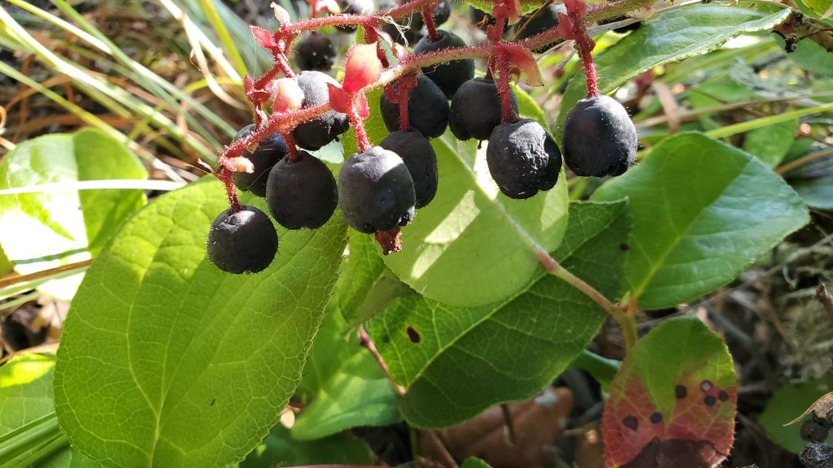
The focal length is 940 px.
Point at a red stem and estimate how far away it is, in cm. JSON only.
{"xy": [505, 89], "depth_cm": 11.6}
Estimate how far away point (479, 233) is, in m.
0.14
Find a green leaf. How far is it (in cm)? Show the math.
Pixel: (503, 329)
Opposite edges: (401, 404), (625, 236)
Apparent span = sqrt((625 - 401)^2 + (404 - 236)^2) = 280 px
Actual span ≈ 4.7 cm
Distance = focal length * actual span / apparent span = 940 * 4.7 / 280 = 15.8 cm
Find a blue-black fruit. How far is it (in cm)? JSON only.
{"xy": [376, 191], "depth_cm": 10.7}
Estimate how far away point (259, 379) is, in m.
0.14
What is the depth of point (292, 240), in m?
0.14
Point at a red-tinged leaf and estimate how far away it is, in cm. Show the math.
Pixel: (672, 400)
Opposite edges: (638, 467), (707, 329)
Apparent span = sqrt((707 - 638)^2 + (467 - 329)^2) = 154 px
Actual span ≈ 2.4 cm
Distance = focal length * actual span / apparent span = 940 * 2.4 / 154 = 14.6 cm
